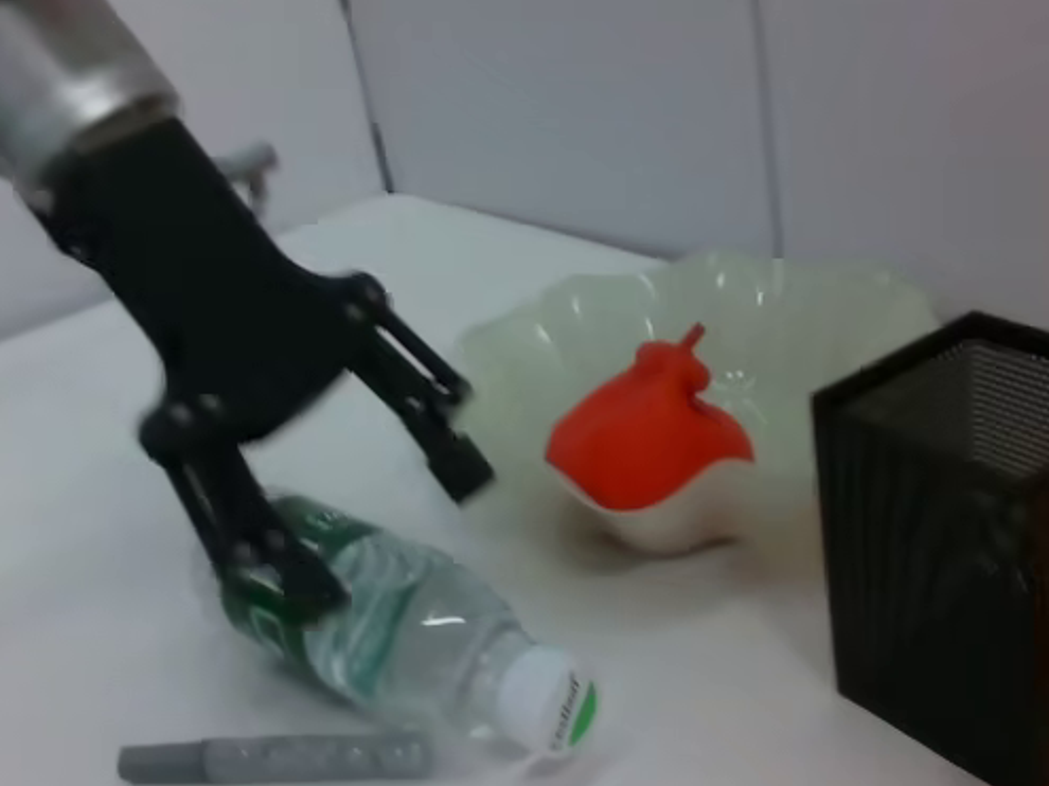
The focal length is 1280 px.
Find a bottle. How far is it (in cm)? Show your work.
Location: (424, 649)
Opposite edges: (378, 715), (459, 563)
Size in the image = √((459 - 378)² + (715 - 563)²) = 172 px
Physical size ≈ 5.8 cm
Distance from the camera = focal length × physical size / size in the image = 1280 × 5.8 / 172 = 43.2 cm
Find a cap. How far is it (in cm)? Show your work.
Location: (547, 695)
Opposite edges: (502, 679), (593, 724)
Size in the image = √((593 - 502)² + (724 - 679)²) = 102 px
Physical size ≈ 3.2 cm
Distance from the camera = focal length × physical size / size in the image = 1280 × 3.2 / 102 = 40.2 cm
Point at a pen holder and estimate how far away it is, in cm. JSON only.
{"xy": [948, 467], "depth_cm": 33.6}
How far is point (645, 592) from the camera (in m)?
0.492
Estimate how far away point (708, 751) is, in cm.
41.1
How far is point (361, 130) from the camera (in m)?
1.011
